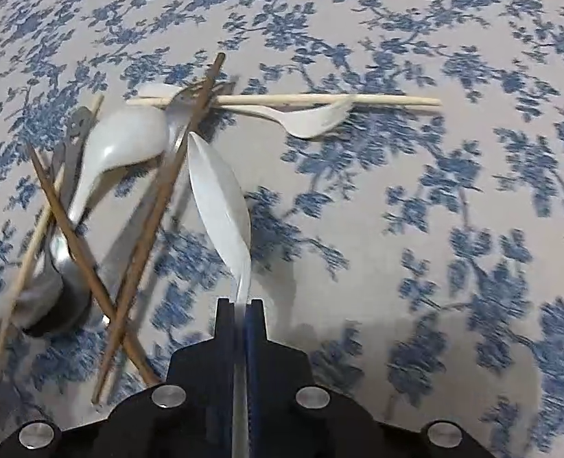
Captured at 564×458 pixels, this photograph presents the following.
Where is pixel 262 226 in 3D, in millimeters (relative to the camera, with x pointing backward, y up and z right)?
(-206, 1, -9)

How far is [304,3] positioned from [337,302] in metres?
0.251

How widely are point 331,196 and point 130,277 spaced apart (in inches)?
4.20

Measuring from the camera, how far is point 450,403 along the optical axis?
0.153 metres

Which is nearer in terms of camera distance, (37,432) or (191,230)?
(37,432)

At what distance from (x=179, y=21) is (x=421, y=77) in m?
0.203

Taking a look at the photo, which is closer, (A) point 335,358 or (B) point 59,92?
(A) point 335,358

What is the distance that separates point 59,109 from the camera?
278mm

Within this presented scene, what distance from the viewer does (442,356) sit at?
0.536ft

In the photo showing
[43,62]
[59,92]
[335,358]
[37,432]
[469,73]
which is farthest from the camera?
[43,62]

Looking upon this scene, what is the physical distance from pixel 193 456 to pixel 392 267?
5.38 inches

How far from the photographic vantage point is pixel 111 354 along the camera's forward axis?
173 mm

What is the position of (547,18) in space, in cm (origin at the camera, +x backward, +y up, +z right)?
(-28.0, 17.6, 23.7)

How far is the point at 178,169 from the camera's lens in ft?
0.742

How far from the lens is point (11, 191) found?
0.240 m

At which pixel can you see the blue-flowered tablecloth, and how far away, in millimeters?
[482,159], 212 millimeters

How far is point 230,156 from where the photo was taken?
0.231 meters

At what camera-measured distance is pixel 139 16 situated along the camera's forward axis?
335 millimetres
